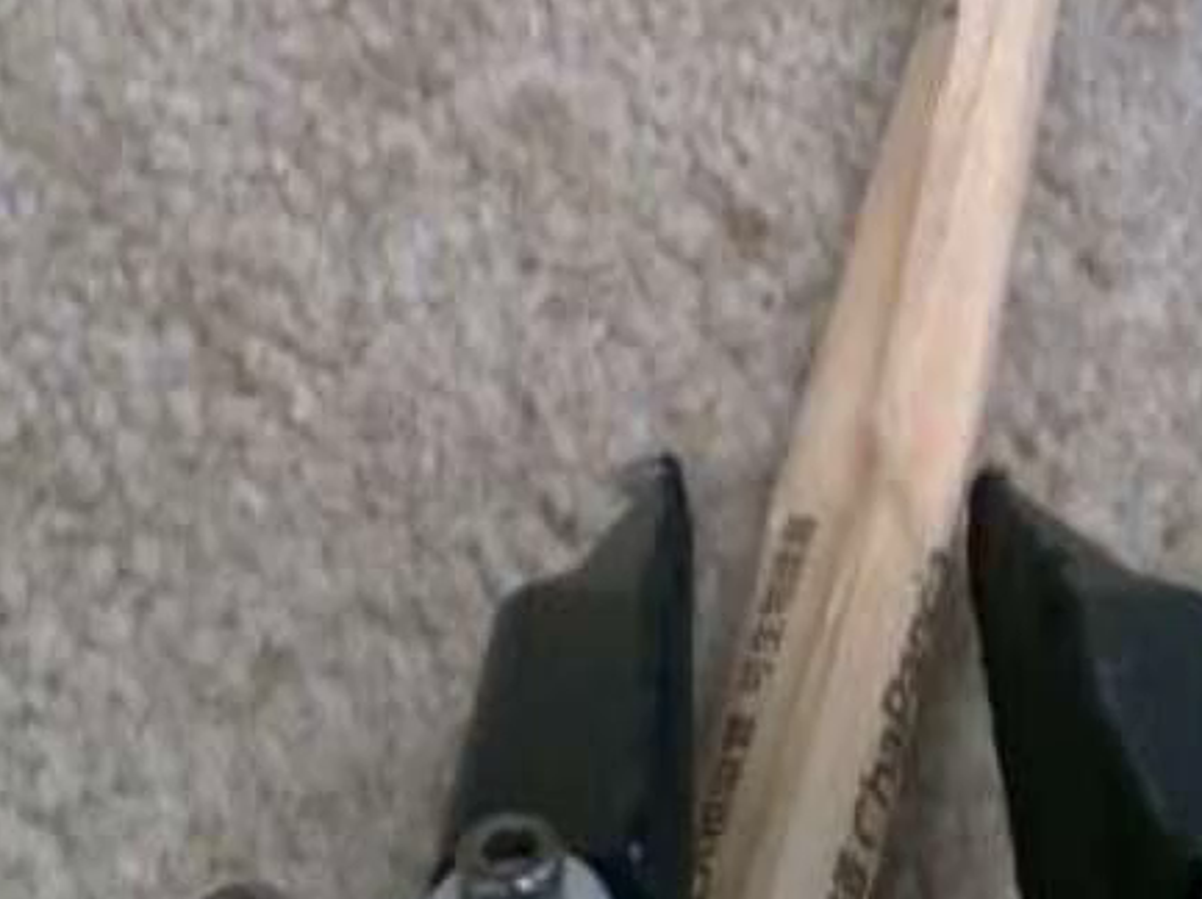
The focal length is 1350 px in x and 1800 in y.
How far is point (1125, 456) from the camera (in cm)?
14.6
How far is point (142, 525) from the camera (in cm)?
11.8
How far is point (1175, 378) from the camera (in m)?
0.151
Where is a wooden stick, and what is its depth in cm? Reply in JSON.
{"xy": [820, 711], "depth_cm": 11.5}
